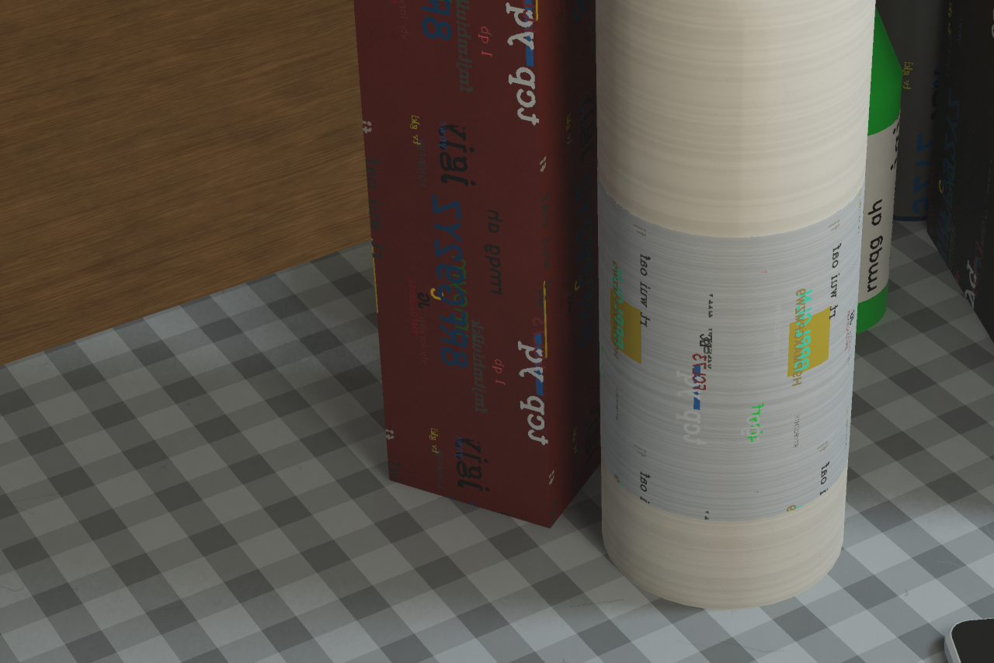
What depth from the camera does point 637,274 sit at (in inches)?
31.41

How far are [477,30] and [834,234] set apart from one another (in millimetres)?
133

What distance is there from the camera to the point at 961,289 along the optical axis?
1019mm

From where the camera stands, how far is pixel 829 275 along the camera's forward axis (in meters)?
0.80

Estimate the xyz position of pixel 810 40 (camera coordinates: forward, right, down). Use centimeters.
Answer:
(73.9, 9.4, -8.8)

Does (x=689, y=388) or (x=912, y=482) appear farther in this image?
(x=912, y=482)

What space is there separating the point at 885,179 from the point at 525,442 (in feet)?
0.63

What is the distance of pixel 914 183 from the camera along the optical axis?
3.446 ft

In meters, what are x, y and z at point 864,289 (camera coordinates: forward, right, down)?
(0.987, 0.148, -0.017)

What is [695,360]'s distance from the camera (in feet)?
2.63

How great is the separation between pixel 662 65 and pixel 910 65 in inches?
11.78

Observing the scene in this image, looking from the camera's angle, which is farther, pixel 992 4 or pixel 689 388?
pixel 992 4

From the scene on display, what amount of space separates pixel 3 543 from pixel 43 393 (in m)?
0.09

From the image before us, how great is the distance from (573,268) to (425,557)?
0.12 m

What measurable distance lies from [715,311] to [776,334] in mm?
23

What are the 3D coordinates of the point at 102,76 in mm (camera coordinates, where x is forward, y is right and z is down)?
(2579, -416, -268)

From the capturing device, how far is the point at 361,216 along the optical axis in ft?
7.65

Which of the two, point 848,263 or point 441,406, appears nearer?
point 848,263

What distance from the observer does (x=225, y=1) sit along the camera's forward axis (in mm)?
2713

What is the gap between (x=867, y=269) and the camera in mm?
982

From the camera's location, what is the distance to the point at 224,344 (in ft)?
3.30
